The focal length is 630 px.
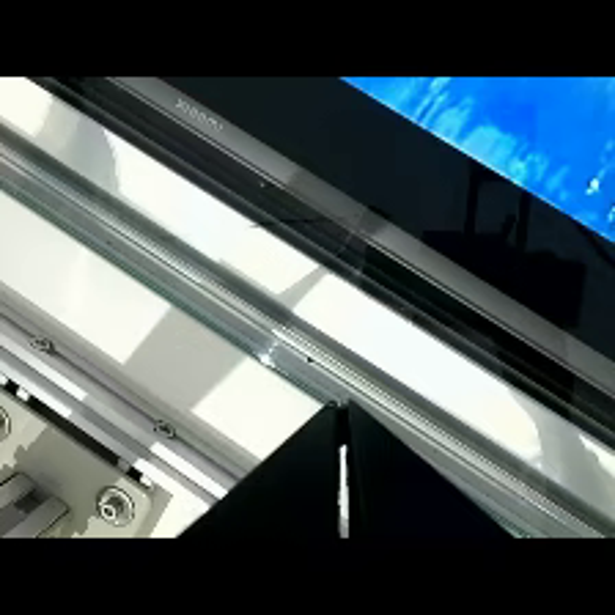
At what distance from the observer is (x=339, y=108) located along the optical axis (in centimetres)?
26.2

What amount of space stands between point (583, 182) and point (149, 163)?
0.183 meters

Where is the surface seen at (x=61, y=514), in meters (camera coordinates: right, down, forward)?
(-0.101, 0.085, 0.308)

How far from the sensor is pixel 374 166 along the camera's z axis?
10.45 inches

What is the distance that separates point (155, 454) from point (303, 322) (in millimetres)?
96

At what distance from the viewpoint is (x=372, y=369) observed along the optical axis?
287 mm

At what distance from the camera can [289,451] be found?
0.132 meters

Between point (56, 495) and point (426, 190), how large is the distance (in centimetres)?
22.7

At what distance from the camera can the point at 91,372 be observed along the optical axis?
31.2 centimetres

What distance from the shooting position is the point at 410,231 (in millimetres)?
270

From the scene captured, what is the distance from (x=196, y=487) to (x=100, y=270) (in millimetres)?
115

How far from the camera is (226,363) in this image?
300 mm

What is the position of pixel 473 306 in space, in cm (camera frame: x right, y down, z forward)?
(8.8, -1.5, 27.1)

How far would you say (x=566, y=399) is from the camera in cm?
27.2

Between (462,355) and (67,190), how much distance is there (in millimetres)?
199

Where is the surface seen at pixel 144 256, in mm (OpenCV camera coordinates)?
(-59, -41, 300)

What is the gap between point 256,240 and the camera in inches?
11.22

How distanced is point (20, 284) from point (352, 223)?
16.9 centimetres
